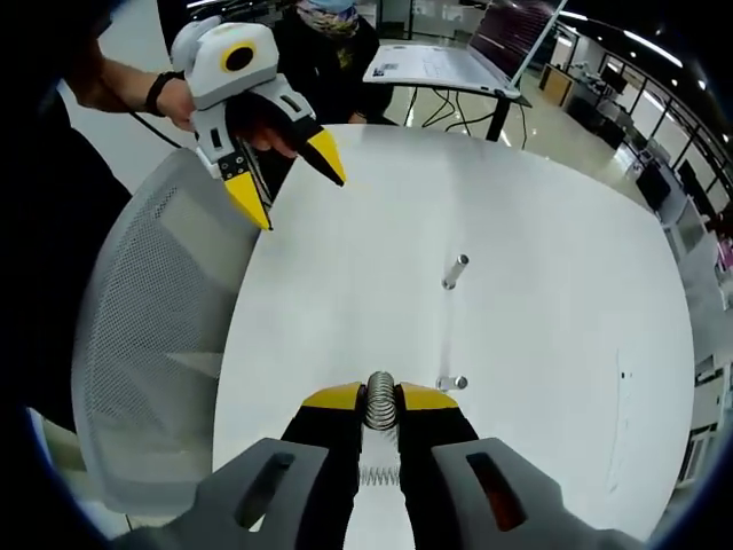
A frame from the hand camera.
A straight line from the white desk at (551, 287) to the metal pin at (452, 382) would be 220 millimeters long.
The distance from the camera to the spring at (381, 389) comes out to 115 millimeters.
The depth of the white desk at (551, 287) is 279 millimeters.
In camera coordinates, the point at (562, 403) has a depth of 209 millimeters.
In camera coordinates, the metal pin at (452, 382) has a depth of 184 millimeters.
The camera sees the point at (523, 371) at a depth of 232 millimeters.
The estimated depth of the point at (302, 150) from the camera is 175 millimeters.
